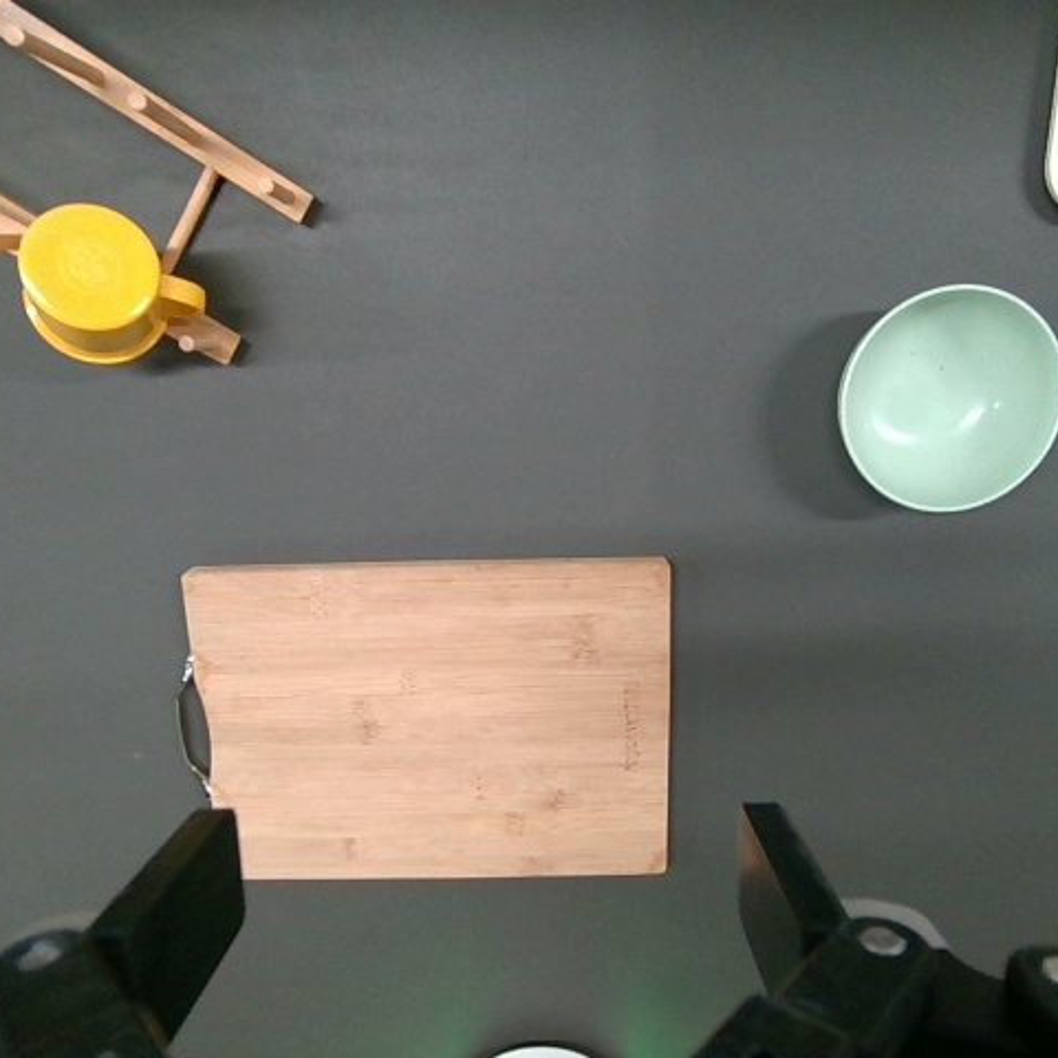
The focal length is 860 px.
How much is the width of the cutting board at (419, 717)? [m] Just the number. 0.323
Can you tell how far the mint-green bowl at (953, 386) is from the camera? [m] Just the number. 0.540
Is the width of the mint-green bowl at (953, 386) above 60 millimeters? Yes
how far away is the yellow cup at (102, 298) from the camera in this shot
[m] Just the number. 0.443
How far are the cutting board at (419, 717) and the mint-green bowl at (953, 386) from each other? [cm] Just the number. 41.4
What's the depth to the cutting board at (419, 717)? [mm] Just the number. 594
